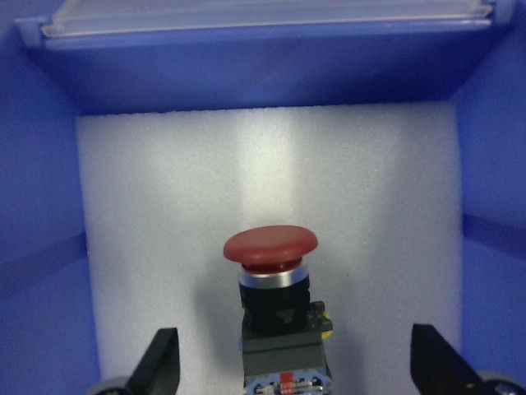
| the red button vertical displacement from fingertip boresight, wrist camera (metres) | 0.038 up |
| depth to the red button (metres) | 0.149 |
